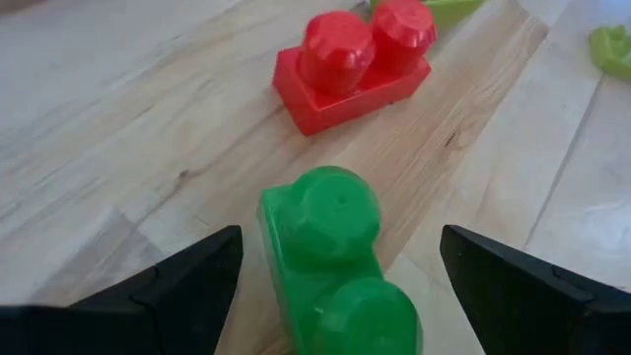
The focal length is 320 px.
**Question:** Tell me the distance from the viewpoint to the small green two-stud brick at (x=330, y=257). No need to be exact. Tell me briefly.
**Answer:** It's about 3 inches away.

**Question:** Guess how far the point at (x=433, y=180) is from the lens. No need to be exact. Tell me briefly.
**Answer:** Depth: 6 inches.

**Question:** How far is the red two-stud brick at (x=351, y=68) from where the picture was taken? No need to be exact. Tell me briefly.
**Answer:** 4 inches.

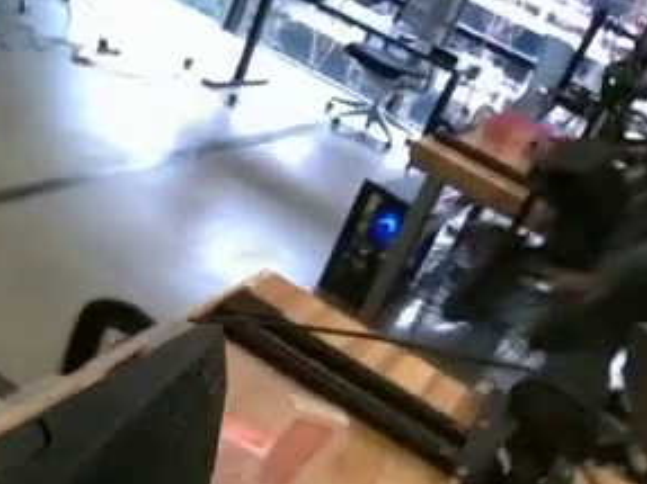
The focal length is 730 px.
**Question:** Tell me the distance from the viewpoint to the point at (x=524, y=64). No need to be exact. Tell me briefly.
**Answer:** It's about 184 inches away.

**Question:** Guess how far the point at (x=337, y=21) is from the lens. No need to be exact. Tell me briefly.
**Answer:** Depth: 197 inches.

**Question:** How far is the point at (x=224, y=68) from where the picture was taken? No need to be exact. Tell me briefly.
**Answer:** 204 inches.

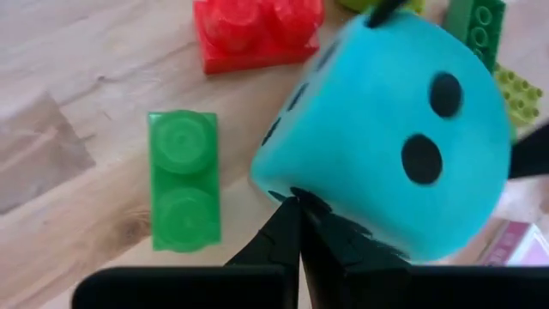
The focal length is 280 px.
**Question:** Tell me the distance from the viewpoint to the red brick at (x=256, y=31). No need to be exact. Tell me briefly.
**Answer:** It's about 5 inches away.

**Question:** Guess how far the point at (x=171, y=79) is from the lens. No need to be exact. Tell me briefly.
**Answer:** Depth: 6 inches.

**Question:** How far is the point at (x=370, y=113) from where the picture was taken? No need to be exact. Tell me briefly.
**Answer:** 4 inches.

